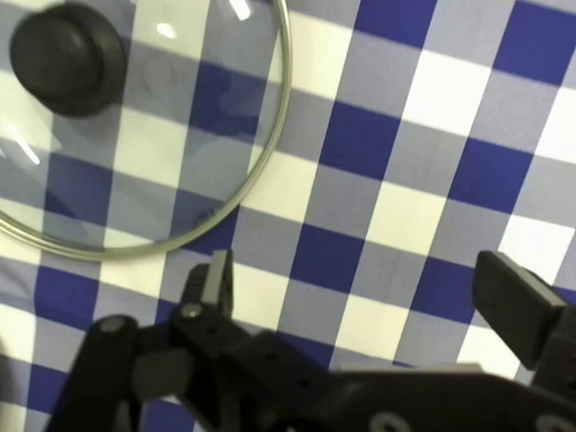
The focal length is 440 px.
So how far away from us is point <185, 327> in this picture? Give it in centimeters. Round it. The camera is 11 centimeters from point <185, 327>.
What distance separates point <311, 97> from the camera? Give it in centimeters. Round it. Maybe 28 centimeters.
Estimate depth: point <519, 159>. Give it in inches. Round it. About 11 inches from the camera.
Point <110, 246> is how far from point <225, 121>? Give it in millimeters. Around 119 millimeters, point to point.
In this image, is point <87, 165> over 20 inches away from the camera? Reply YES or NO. NO
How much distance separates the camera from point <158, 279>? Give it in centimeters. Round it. Close to 31 centimeters.
